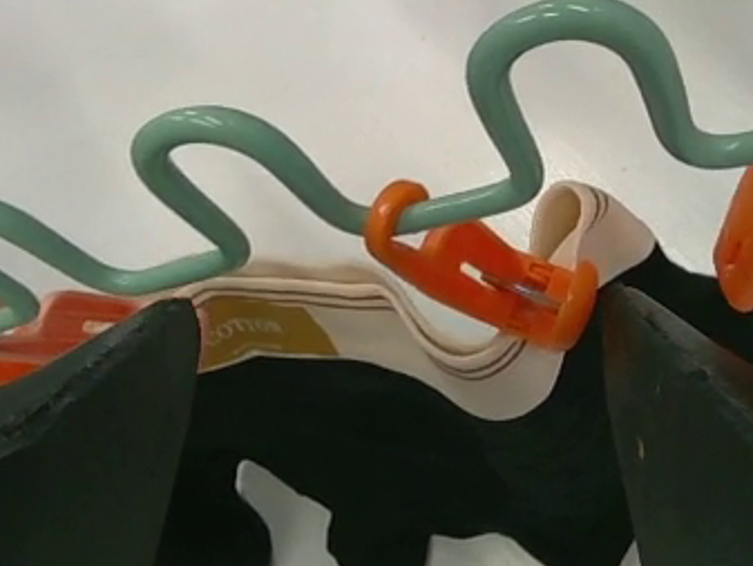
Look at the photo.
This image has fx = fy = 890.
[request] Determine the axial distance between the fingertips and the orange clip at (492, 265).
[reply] Close to 1.2 cm.
